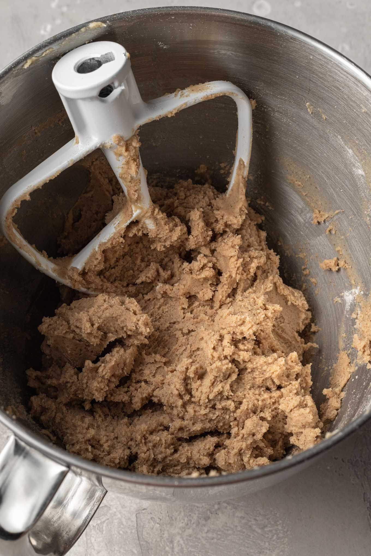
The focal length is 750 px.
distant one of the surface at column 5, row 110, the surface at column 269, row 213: the surface at column 269, row 213
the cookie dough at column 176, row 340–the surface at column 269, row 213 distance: 96 mm
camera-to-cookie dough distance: 378 mm
